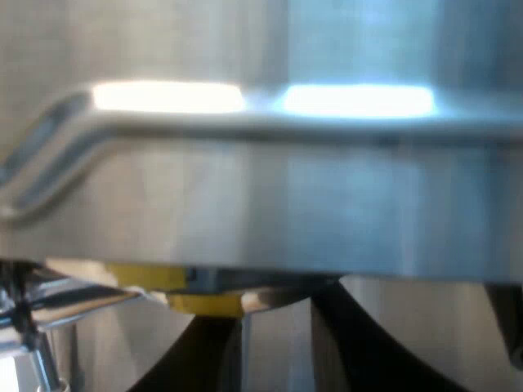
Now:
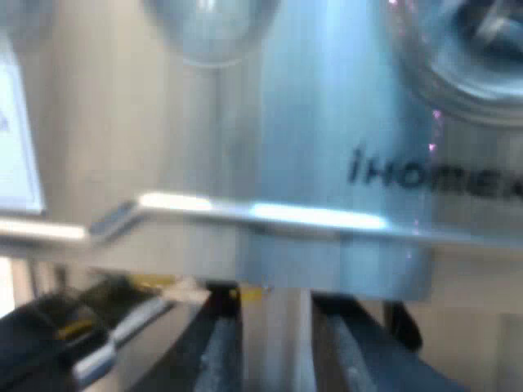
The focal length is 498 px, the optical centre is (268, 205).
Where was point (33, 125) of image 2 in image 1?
out of view
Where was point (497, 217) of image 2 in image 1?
out of view
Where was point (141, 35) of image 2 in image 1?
out of view
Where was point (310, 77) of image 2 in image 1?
out of view
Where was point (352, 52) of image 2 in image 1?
out of view
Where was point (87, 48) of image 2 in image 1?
out of view
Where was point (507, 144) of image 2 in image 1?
out of view
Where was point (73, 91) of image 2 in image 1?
out of view
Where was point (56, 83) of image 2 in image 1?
out of view
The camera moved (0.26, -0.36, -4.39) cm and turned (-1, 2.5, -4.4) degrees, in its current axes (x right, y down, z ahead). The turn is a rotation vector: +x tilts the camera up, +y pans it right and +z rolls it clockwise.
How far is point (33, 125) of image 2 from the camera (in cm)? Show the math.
Match in image 1: out of view, so can't triangulate
Depth ≈ 8.4 cm
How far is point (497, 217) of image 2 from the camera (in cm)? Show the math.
Match in image 1: out of view, so can't triangulate
Depth ≈ 8.6 cm
